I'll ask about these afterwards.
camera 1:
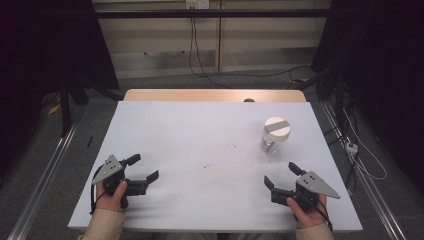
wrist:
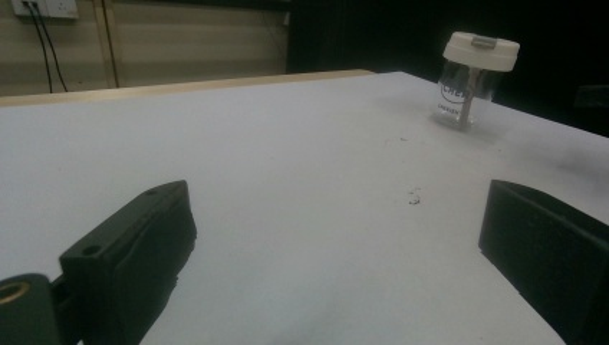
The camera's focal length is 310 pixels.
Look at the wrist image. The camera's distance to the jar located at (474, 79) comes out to 379 mm.
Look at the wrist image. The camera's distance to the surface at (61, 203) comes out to 205 mm.
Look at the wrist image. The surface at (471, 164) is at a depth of 339 mm.
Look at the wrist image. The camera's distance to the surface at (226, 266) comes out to 179 mm.
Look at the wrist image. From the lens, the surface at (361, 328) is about 158 mm away.
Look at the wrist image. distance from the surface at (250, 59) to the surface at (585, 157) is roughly 1664 mm
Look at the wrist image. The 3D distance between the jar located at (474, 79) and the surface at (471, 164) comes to 115 mm.
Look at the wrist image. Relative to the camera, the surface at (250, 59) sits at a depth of 1788 mm.
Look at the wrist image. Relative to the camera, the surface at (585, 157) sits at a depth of 405 mm.
